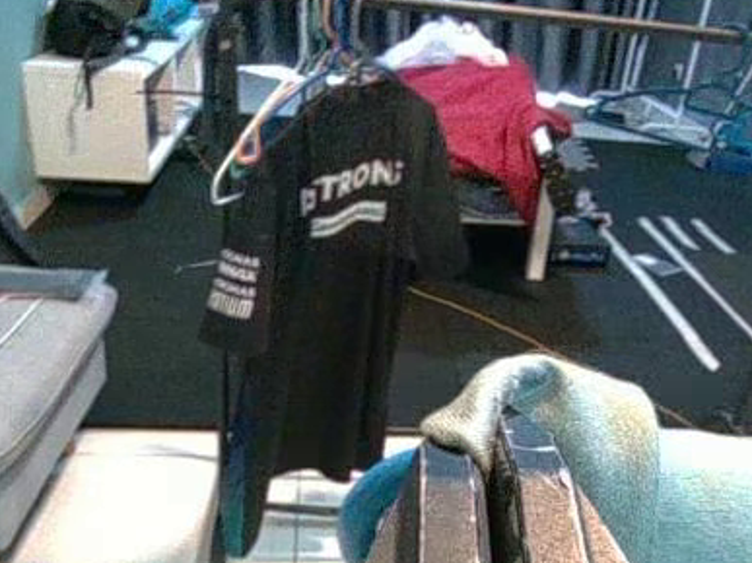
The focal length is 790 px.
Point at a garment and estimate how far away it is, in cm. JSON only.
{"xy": [348, 198], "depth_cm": 92.7}
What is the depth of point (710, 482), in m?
0.134
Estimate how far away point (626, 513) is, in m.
0.119
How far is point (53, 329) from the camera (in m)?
1.129
